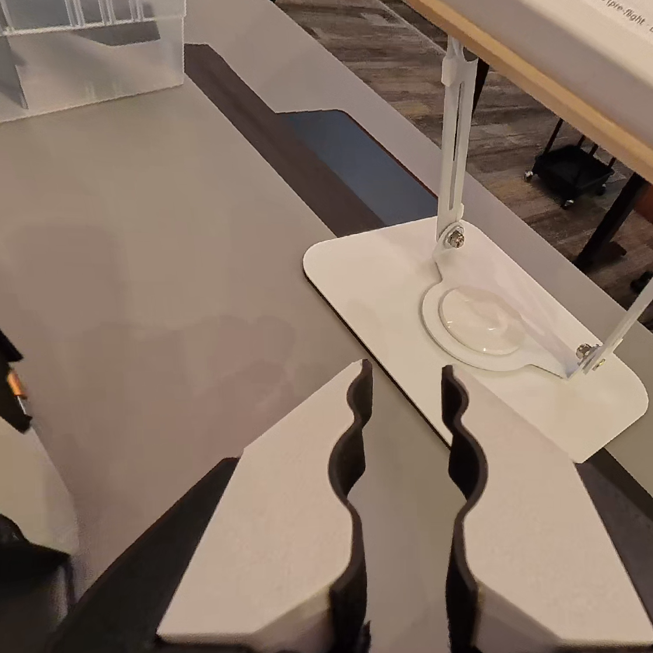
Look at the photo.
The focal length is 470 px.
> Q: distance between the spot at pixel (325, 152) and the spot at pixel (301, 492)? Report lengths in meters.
Approximately 0.410 m
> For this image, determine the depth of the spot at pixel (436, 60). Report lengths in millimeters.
Approximately 3138 mm
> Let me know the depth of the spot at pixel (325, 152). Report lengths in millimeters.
Approximately 454 mm
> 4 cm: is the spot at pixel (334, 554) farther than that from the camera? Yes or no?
Yes
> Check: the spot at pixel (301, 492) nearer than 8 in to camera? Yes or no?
Yes
